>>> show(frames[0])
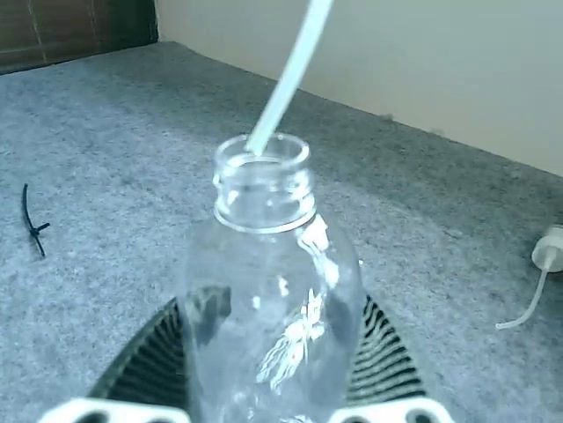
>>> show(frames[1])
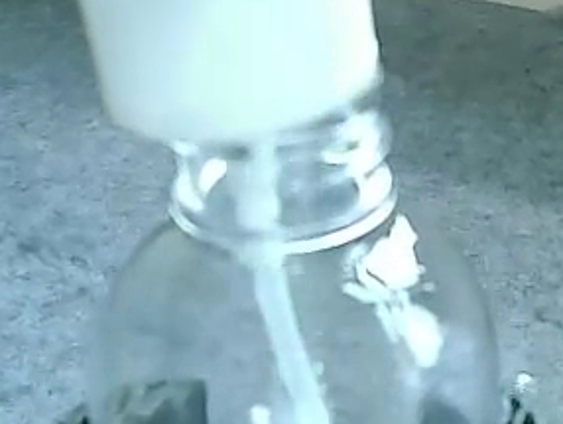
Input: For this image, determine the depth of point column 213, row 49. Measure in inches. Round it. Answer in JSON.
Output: {"result_in": 3}
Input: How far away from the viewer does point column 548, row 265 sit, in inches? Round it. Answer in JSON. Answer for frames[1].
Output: {"result_in": 13}
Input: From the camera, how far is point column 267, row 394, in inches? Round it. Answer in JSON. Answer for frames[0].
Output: {"result_in": 4}
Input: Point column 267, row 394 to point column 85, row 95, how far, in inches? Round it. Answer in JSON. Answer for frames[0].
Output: {"result_in": 21}
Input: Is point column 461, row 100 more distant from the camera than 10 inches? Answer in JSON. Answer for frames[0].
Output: {"result": true}
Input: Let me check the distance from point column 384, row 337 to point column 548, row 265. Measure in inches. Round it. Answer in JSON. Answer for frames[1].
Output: {"result_in": 11}
